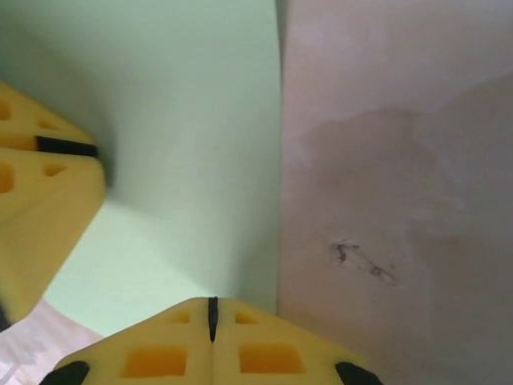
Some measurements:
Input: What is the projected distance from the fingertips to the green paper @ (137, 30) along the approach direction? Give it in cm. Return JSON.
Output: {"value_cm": 2.8}
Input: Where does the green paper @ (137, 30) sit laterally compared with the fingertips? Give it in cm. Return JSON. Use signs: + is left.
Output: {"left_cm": 1.8}
